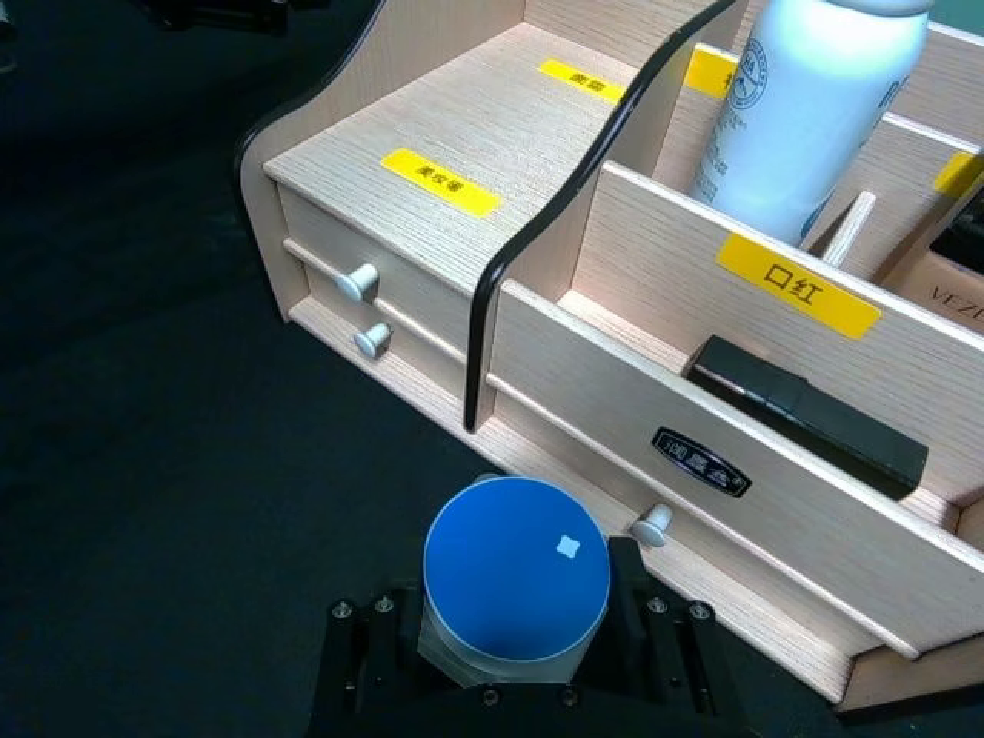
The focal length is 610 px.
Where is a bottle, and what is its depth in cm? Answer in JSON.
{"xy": [824, 65], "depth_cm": 15.6}
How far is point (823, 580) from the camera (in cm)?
17.9
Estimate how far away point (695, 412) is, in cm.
16.9
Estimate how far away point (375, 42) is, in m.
0.240
